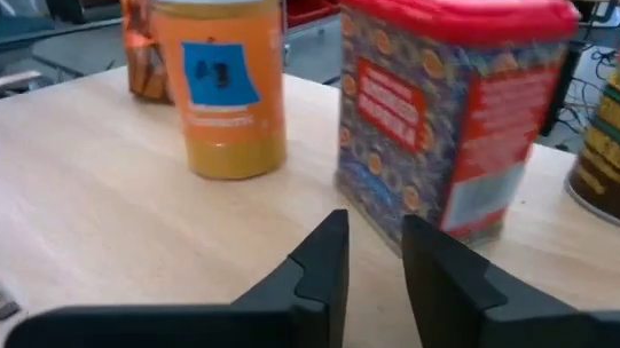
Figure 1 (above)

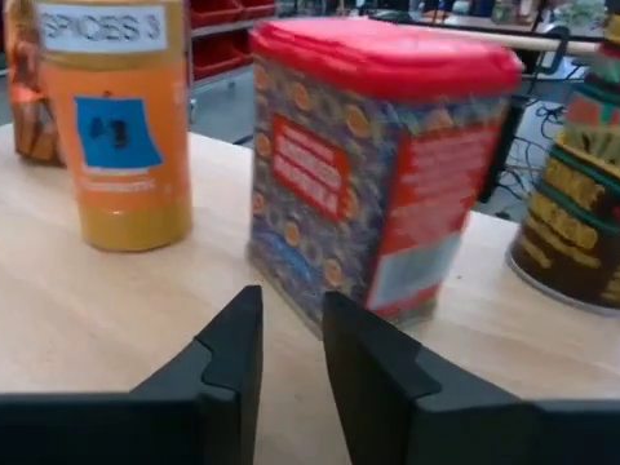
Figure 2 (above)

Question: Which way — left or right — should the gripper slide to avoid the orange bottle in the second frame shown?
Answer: Right

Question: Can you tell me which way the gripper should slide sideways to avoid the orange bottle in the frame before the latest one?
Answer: Right

